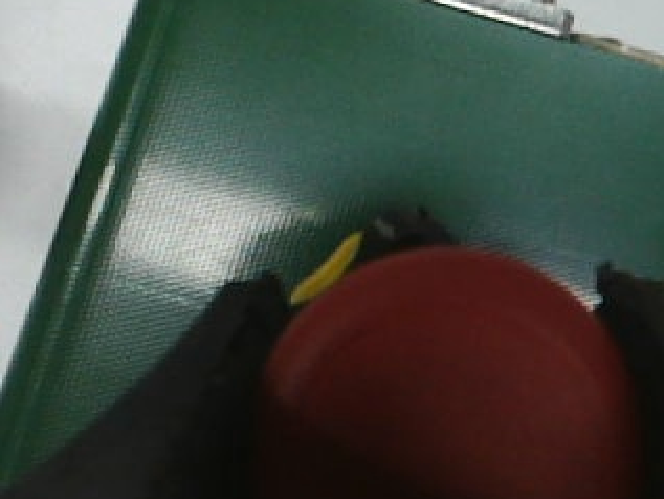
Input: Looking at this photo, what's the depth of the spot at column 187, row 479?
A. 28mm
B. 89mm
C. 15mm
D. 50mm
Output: B
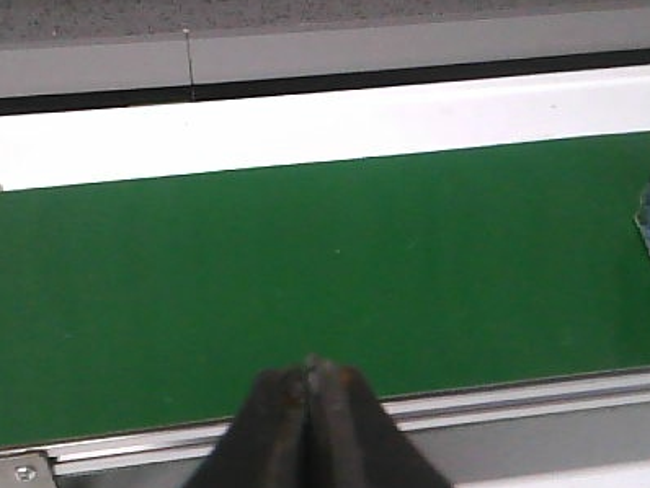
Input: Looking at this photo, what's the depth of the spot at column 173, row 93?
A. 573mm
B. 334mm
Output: A
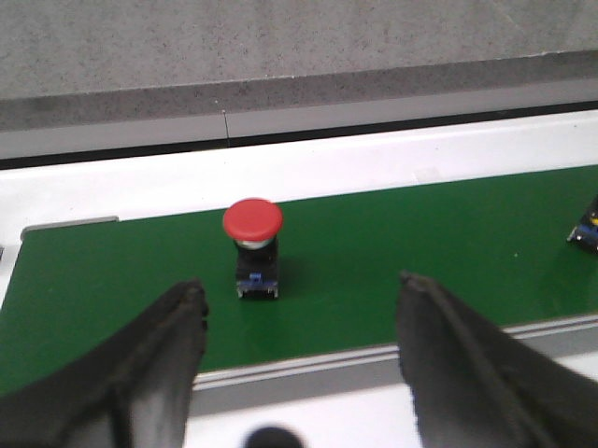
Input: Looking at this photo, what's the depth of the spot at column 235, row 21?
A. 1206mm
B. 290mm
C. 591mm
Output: C
